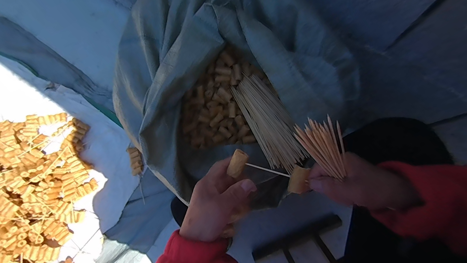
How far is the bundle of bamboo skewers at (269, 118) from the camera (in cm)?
49.0
